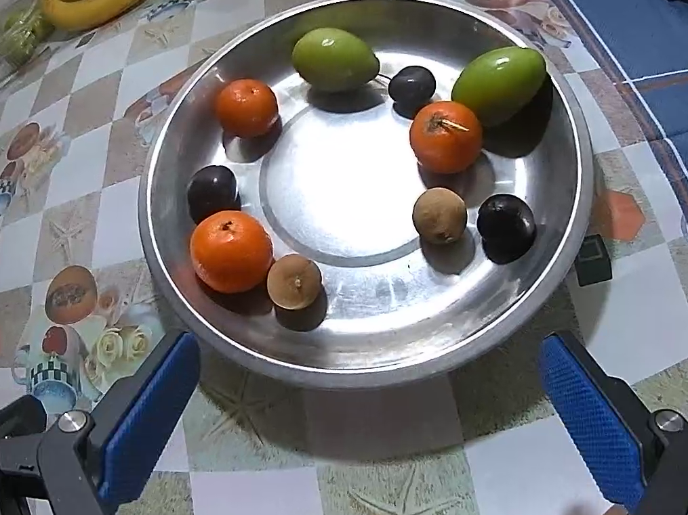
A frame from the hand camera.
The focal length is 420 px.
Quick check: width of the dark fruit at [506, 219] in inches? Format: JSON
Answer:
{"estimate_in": 1.0}
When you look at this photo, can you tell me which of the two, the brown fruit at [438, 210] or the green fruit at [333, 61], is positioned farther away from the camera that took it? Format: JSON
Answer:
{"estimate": "green fruit"}
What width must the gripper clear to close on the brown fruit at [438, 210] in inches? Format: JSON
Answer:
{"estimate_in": 1.0}
